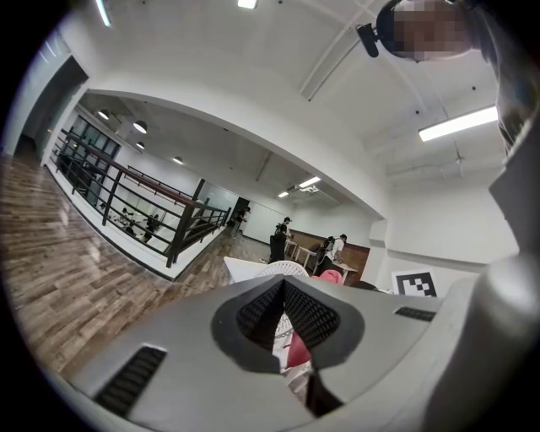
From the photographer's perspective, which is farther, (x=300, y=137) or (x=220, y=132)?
(x=220, y=132)

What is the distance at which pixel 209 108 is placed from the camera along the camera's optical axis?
1341 mm

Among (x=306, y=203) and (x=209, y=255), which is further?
(x=306, y=203)

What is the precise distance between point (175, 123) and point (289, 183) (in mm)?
5262

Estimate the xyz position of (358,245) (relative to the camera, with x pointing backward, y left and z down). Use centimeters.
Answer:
(-316.5, -213.9, 97.2)

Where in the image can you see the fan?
[283, 268]

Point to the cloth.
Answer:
[330,275]

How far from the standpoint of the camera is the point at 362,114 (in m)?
1.729

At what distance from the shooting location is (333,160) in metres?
1.950

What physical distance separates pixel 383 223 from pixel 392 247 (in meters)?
0.578

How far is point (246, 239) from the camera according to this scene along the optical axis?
5350 millimetres

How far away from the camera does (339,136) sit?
2032mm

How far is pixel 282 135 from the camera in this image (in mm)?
1670

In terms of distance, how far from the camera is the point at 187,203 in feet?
4.212

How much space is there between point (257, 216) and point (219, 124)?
13.675ft

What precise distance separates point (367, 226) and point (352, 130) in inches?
97.67

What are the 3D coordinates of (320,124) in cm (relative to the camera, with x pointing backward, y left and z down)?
(-190.6, -67.1, -149.1)

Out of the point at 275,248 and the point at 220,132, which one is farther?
the point at 220,132

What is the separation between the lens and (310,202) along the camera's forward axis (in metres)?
5.933

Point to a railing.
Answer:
(144, 202)
